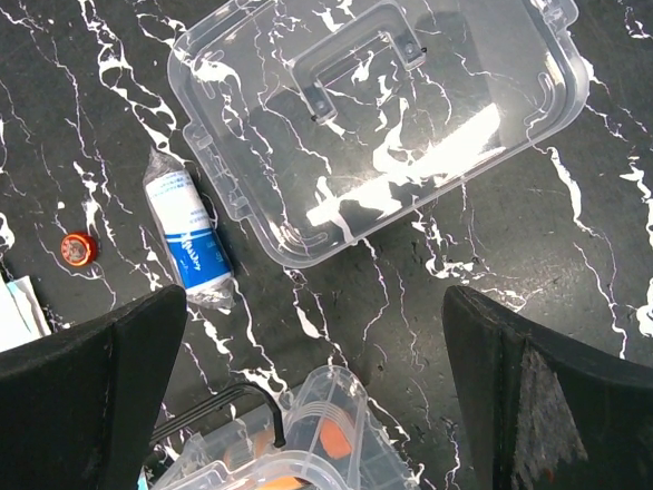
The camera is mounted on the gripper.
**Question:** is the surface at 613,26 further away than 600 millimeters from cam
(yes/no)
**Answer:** no

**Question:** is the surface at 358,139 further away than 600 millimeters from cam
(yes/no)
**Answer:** no

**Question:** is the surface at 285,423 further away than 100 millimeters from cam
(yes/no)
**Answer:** yes

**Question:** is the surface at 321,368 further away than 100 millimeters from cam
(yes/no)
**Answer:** yes

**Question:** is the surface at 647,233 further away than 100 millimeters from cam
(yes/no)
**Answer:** yes

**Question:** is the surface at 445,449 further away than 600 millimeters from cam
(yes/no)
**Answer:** no

